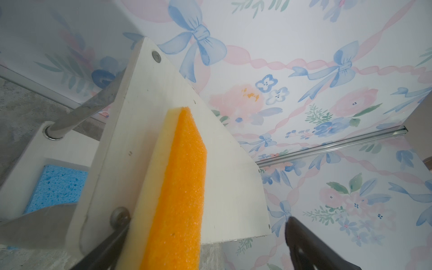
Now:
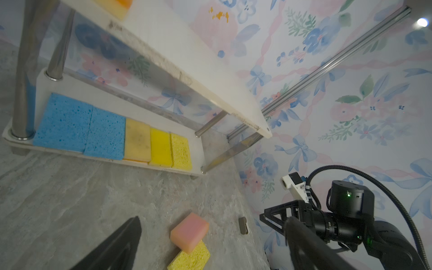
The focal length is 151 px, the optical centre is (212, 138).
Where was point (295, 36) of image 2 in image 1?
[310, 122]
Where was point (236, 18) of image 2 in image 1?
[265, 100]
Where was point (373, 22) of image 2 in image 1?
[375, 128]
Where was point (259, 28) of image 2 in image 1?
[281, 111]
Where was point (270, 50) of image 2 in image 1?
[284, 126]
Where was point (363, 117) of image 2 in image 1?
[346, 210]
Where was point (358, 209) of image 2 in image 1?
moved
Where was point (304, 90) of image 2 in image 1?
[301, 159]
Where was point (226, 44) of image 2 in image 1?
[247, 114]
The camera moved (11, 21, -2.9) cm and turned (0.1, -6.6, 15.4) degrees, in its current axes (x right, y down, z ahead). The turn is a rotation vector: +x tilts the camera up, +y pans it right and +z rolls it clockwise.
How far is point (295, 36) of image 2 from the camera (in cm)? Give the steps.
Match in image 1: (310, 122)
Lens distortion: small, but non-square pixels can throw off triangulation
Estimated depth: about 60.6 cm
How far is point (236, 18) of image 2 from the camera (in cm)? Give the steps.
Match in image 1: (265, 100)
Lens distortion: small, but non-square pixels can throw off triangulation
Estimated depth: about 50.3 cm
